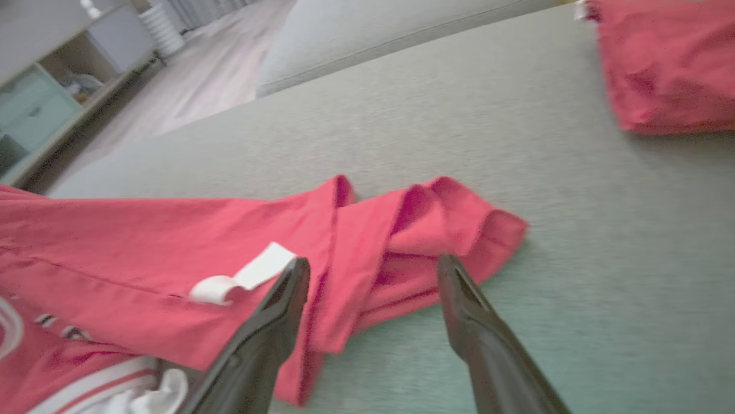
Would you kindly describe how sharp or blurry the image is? The image is rather soft and slightly blurry, especially in the background.
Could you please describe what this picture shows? A gripper's two dark fingers reach toward a crumpled red garment with a white tag on a grey-green fabric surface, with another folded red cloth at the upper right and a cabinet and wood-look floor in the background.
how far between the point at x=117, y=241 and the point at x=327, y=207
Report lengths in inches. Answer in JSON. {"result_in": 5.7}
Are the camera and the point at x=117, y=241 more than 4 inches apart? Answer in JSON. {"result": true}
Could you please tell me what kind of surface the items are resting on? They are resting on a grey-green, fabric-like surface that looks like a sofa or bed.
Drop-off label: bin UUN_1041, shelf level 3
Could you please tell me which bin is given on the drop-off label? Bin UUN_1041
